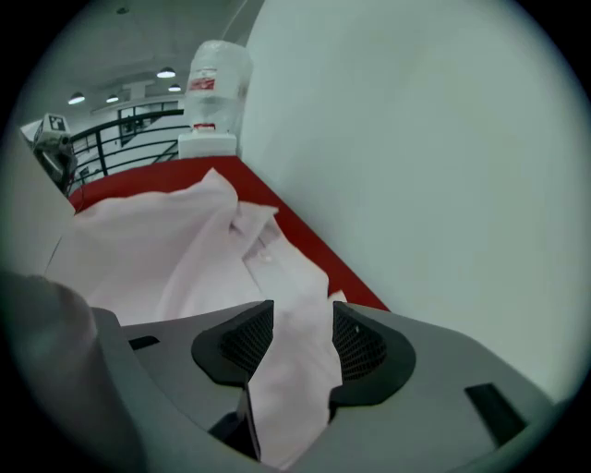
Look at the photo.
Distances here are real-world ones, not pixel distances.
### Tell me how far it is between the spot at pixel [239, 357] and the spot at pixel [247, 132]. Tell me briefly.
About 731 mm, straight-line.

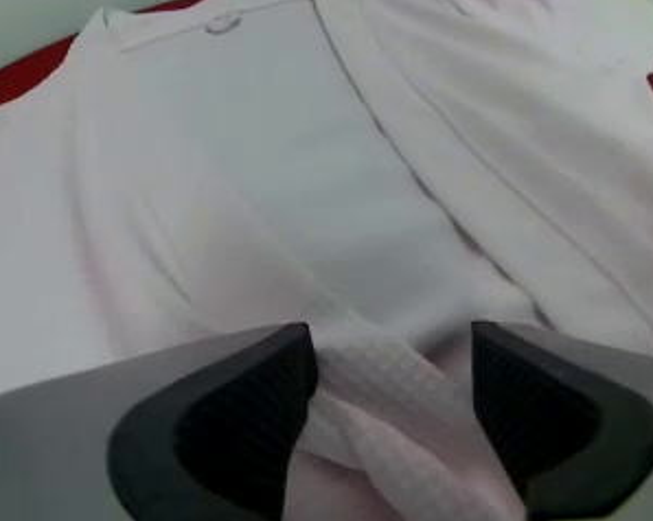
### Tell me how far it is between the spot at pixel [281, 103] and the spot at pixel [336, 62]. Tell me briefly.
About 55 mm, straight-line.

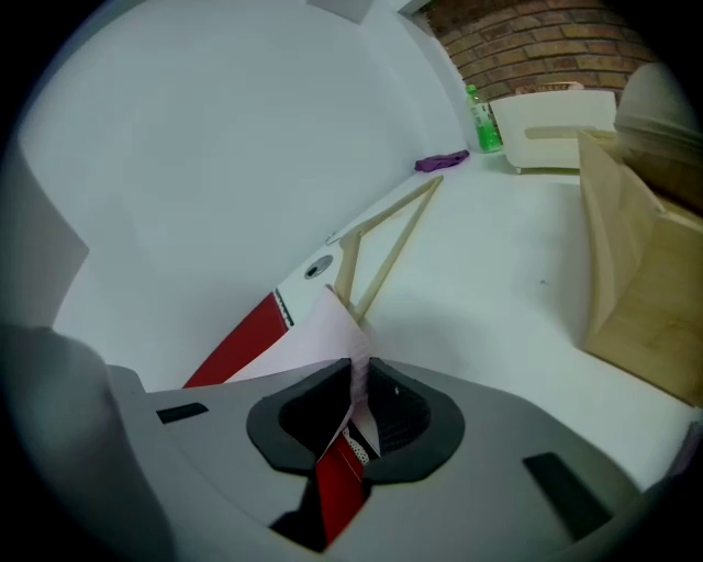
### Tell me how far it is between the spot at pixel [308, 224] and the spot at pixel [427, 189]. Tell me briefly.
About 291 mm, straight-line.

